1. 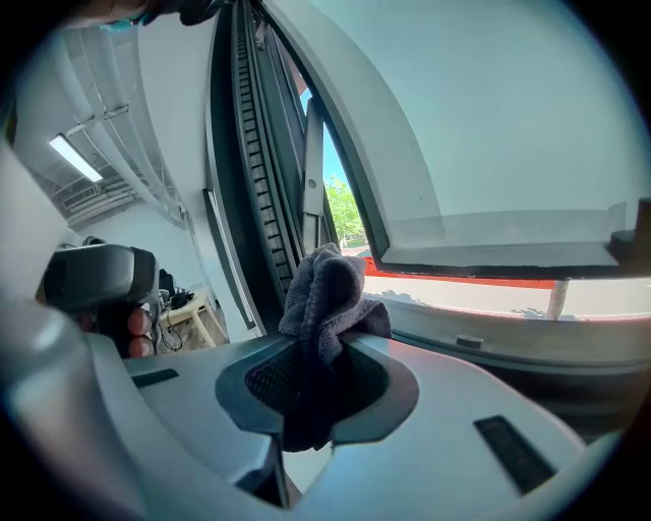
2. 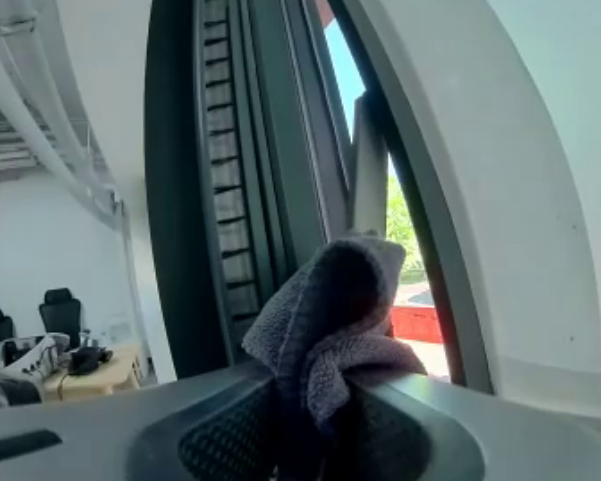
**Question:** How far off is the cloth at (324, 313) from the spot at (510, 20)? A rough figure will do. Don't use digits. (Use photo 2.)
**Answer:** Twenty-one centimetres.

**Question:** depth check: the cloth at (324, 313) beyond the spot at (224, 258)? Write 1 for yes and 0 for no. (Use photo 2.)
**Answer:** 0

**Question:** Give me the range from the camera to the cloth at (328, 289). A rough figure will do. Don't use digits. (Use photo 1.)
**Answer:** Nine centimetres.

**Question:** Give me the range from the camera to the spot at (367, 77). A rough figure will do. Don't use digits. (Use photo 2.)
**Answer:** Seventeen centimetres.

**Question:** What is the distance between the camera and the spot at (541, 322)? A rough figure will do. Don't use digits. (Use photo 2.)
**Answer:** Fifteen centimetres.

